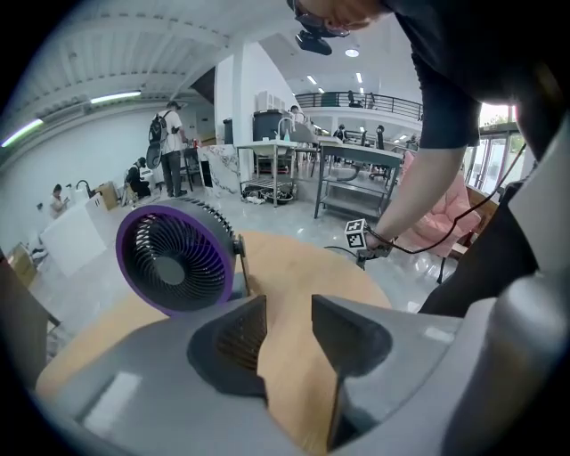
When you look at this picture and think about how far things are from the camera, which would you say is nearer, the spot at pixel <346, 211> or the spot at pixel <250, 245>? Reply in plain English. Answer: The spot at pixel <250, 245> is closest.
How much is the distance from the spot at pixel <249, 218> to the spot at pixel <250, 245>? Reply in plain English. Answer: The distance is about 1.123 m.
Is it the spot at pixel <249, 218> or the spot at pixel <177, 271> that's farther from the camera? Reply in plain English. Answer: It's the spot at pixel <249, 218>.
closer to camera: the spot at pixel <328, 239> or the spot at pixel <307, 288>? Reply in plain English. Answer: Going with the spot at pixel <307, 288>.
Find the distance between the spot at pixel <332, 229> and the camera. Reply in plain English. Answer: Depth: 1.286 m.
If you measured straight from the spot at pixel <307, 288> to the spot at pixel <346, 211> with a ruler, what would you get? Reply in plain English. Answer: 1.531 m
